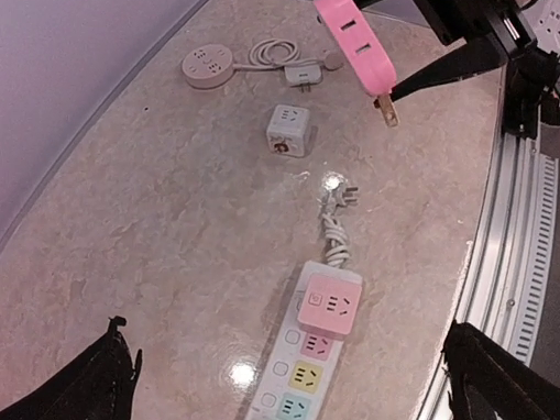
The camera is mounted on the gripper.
1. Applying a synthetic depth-of-field filter focused right near the lens, which would lose more detail, the white cube socket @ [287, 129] or the pink plug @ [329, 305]?
the white cube socket
2. Under the convention that brightness falls off with distance from the lens in a depth image, which object shows up more dimly, the pink plug or the white cube socket?
the white cube socket
3. If objects were handed over in order from the top of the image to the bottom, which of the pink plug or the white cube socket would be handed over last?
the pink plug
4. If the picture were flipped upside down, would the pink plug be below the white cube socket?
no
